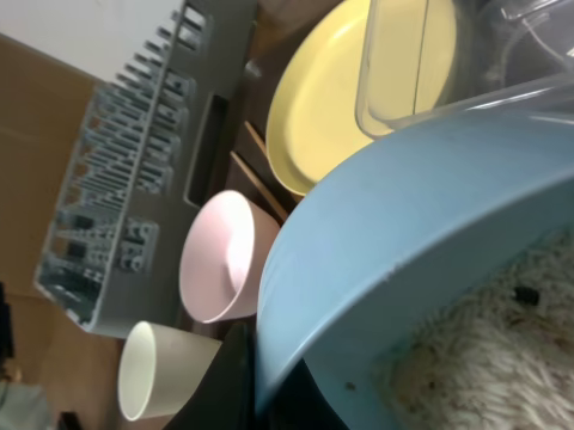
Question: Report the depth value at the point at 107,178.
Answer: about 70.5 cm

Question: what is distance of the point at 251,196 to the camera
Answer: about 40.9 cm

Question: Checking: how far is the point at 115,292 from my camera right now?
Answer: about 40.7 cm

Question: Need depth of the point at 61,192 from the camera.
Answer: about 79.5 cm

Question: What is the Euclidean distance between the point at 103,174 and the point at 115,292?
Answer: about 37.4 cm

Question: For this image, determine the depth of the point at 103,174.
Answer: about 70.5 cm

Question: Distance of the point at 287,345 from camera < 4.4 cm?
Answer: no

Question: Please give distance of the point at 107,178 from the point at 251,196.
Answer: about 42.6 cm

